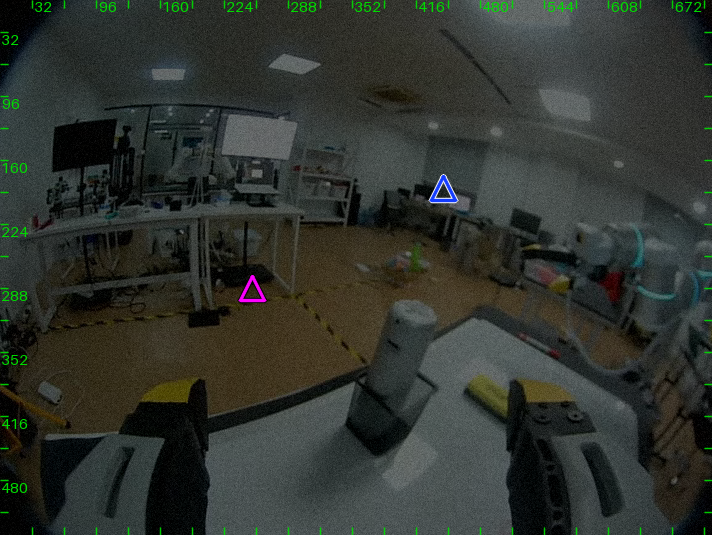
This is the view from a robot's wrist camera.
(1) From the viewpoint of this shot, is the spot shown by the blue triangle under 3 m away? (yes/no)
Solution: No
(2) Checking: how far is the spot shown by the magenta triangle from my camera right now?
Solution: Approx. 2.21 m
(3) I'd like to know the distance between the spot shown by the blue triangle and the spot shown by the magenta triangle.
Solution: Approx. 4.59 m
